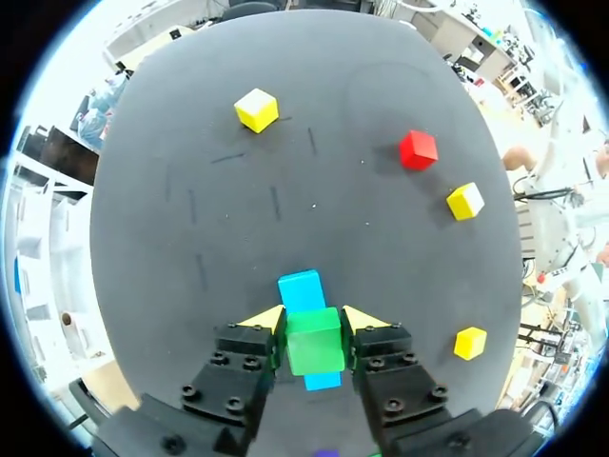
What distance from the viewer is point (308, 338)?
92 mm

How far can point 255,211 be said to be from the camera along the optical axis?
17.7 cm

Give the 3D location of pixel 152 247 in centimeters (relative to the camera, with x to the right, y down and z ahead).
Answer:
(-17.2, 1.5, 16.3)

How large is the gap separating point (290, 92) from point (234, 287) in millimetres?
222

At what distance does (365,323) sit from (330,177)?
140mm

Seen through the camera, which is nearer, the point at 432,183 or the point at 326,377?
the point at 326,377

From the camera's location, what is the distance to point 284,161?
0.184 metres

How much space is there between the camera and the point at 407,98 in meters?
0.210

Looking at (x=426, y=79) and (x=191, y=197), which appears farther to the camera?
(x=426, y=79)

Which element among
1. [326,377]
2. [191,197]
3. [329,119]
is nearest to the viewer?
[326,377]

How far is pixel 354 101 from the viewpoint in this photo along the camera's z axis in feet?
0.657

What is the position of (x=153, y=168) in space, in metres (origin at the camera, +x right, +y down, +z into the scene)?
(-0.190, -0.077, 0.173)

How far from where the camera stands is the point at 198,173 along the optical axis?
0.177 meters

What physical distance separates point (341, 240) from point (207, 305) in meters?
0.141

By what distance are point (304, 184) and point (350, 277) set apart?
96mm

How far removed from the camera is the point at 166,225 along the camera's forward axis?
0.550 feet

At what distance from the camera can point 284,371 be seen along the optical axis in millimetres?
161

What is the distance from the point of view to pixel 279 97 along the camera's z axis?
19.4 centimetres

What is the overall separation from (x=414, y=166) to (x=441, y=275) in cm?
12.3

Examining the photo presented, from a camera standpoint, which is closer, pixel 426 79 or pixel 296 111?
pixel 296 111

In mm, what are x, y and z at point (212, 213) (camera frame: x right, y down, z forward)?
(-96, -18, 173)

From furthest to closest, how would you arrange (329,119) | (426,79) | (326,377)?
1. (426,79)
2. (329,119)
3. (326,377)

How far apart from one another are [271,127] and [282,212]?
9.6 centimetres
